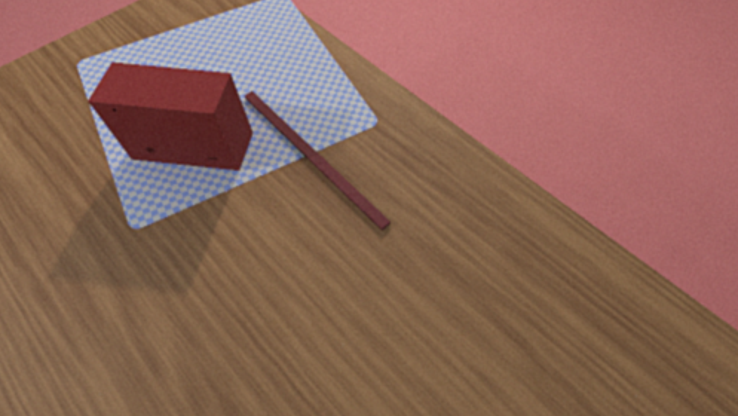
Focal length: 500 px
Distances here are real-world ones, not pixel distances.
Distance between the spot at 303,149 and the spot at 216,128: 0.119 metres
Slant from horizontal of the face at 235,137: 90 degrees
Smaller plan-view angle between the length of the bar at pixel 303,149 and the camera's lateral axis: 49 degrees
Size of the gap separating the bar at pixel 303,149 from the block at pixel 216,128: 0.027 metres
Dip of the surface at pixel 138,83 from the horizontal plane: 0 degrees
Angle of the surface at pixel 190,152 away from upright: 0 degrees
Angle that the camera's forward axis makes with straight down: 31 degrees
